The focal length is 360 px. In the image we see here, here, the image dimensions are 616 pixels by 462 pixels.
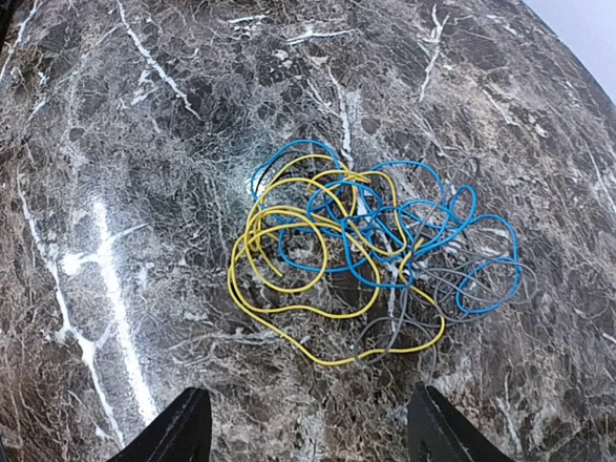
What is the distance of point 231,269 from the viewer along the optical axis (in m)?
0.223

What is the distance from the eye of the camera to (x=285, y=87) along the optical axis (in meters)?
0.287

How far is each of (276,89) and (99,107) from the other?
0.543 ft

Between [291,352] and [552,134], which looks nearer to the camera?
[291,352]

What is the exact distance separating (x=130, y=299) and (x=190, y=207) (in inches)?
3.05

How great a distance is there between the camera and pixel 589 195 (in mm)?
262

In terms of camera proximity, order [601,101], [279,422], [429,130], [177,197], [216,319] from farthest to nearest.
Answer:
[601,101], [429,130], [177,197], [216,319], [279,422]

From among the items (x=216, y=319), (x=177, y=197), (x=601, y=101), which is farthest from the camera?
(x=601, y=101)

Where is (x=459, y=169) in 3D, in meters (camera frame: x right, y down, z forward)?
(0.119, -0.048, 0.265)

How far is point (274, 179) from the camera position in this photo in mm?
255

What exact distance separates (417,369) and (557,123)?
277mm

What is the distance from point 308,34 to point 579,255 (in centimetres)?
32.0

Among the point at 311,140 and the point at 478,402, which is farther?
the point at 311,140

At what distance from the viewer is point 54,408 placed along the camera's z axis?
18.9 cm

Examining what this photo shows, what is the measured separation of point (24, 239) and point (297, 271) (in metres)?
0.226

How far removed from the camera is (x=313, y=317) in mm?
223

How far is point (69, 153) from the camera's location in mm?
261

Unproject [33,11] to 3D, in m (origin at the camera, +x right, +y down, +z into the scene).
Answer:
(-0.404, -0.320, 0.350)

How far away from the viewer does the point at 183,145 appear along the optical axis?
265 millimetres

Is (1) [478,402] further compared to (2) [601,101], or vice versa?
(2) [601,101]

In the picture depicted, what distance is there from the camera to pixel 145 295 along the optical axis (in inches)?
8.78

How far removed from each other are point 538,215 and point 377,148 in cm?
14.6

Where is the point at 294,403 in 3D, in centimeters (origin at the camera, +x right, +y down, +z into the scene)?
(-0.8, 10.6, 20.3)
